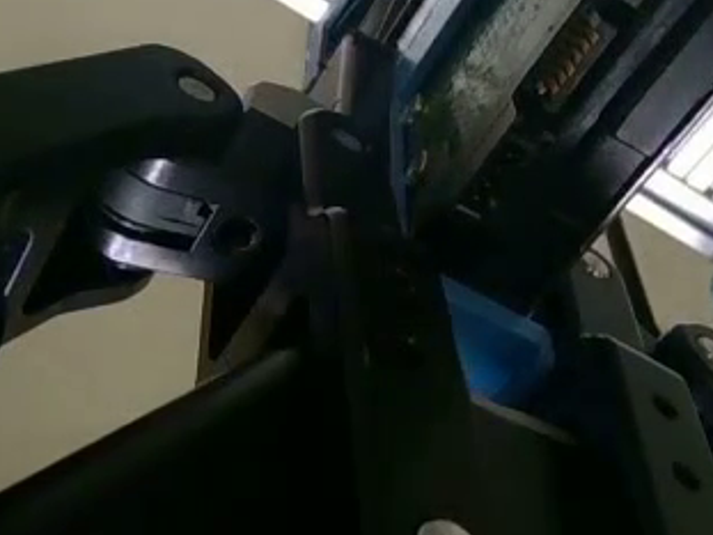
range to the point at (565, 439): 3.9 inches
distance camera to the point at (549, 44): 4.3 inches
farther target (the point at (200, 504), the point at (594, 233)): the point at (594, 233)
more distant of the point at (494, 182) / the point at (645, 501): the point at (494, 182)
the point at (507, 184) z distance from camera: 4.6 inches
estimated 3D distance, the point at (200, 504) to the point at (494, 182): 2.3 inches
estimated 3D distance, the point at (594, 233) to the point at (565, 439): 1.2 inches
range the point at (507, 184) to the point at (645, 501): 1.8 inches
